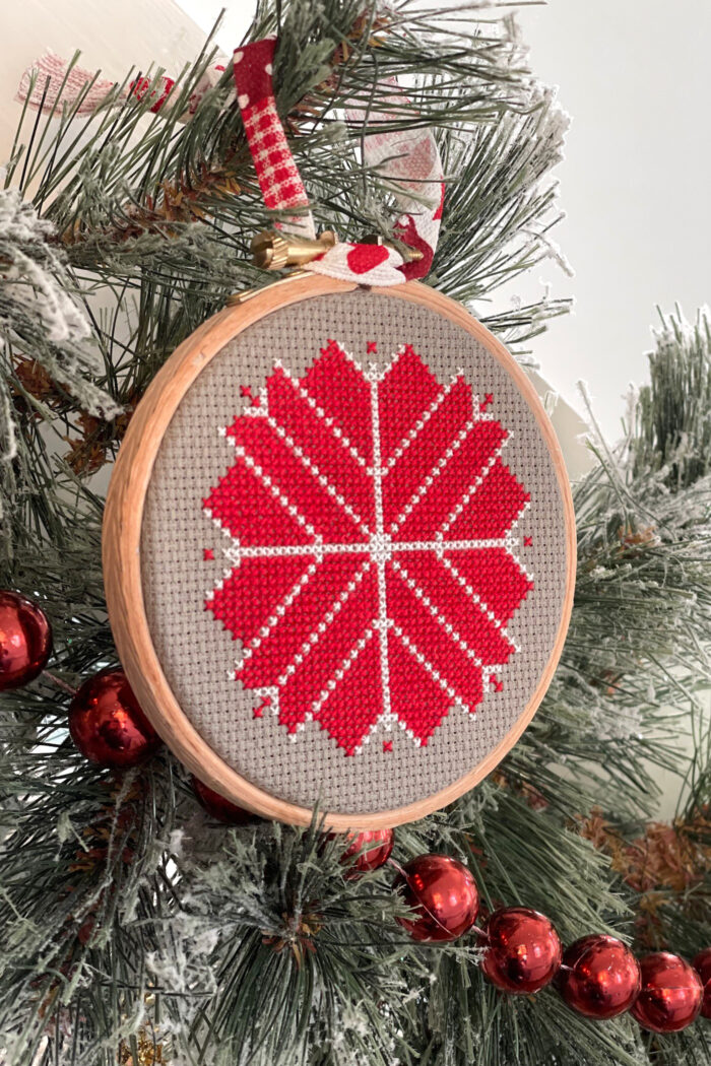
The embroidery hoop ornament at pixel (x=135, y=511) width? The embroidery hoop ornament at pixel (x=135, y=511): about 88 millimeters.
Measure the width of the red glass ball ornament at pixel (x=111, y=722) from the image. My estimate is 19 millimeters.
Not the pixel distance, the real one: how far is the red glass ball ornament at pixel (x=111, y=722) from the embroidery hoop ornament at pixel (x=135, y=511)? 45 millimeters
